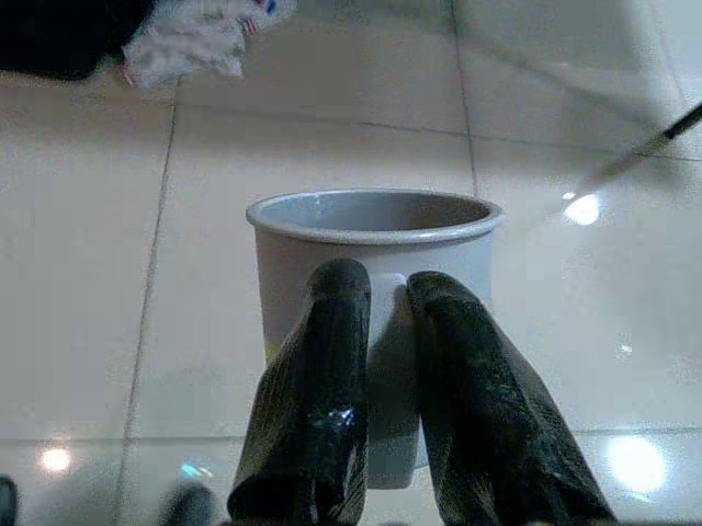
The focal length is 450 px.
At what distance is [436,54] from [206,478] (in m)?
0.879

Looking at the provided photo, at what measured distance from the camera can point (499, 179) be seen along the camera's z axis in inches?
32.82

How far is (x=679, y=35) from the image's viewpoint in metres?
1.059

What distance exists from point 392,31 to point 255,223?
0.934 m

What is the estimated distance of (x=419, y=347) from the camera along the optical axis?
0.082 meters

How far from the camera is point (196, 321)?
0.667 meters

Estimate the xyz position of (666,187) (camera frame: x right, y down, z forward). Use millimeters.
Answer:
(638, -140, 891)

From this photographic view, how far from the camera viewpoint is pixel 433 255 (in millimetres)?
107

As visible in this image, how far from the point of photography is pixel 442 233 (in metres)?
0.107

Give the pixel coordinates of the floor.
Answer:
(88, 275)

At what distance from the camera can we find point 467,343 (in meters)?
0.066

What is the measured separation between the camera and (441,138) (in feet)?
2.786

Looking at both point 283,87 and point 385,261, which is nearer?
point 385,261

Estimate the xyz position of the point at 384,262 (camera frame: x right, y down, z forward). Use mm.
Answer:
(8, 1, 103)

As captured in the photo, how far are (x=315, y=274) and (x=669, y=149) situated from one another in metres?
1.096

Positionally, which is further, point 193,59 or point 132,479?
point 193,59

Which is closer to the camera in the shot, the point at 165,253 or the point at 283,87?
the point at 165,253

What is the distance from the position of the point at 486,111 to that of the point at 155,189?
641 millimetres
